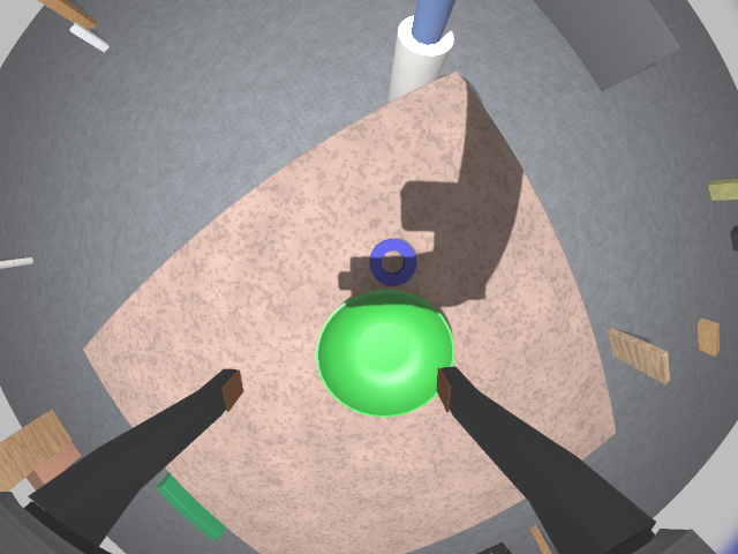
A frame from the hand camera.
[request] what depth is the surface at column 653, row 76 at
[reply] Approx. 113.9 centimeters.
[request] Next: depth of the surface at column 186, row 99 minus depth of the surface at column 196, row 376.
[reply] Approx. 74.7 centimeters.
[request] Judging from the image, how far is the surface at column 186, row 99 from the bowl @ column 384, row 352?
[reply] Approx. 160.5 centimeters.
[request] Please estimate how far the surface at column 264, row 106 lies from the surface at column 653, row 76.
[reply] Approx. 255.4 centimeters.
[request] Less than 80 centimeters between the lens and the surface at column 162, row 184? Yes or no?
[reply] No.
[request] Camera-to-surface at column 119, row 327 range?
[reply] Approx. 44.9 centimeters.
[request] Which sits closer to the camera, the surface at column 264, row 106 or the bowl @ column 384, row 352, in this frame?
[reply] The bowl @ column 384, row 352.
